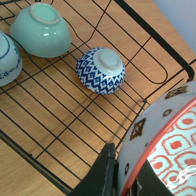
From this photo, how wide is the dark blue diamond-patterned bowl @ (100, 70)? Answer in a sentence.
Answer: In reality, the dark blue diamond-patterned bowl @ (100, 70) is 10.8 cm wide.
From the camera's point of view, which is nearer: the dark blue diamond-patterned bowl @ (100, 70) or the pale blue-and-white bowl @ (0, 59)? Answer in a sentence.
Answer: Looking at the dark blue diamond-patterned bowl @ (100, 70) and the pale blue-and-white bowl @ (0, 59), what sits nearer the lens is the pale blue-and-white bowl.
